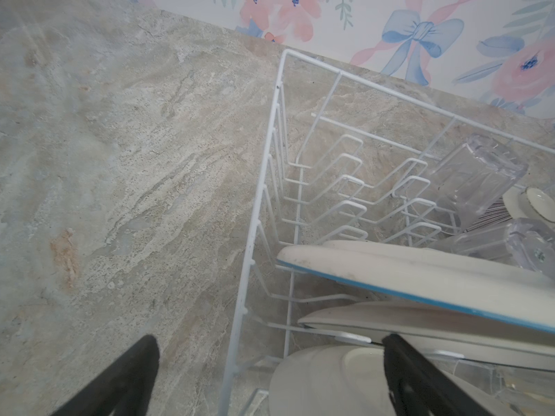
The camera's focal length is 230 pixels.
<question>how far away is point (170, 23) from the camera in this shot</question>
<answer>The depth is 382mm.</answer>
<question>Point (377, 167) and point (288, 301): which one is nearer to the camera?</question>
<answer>The closer one is point (288, 301).</answer>
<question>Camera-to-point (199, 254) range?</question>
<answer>238mm.</answer>
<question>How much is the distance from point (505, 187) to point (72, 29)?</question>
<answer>approx 565mm</answer>
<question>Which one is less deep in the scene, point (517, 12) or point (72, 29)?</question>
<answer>Point (72, 29).</answer>
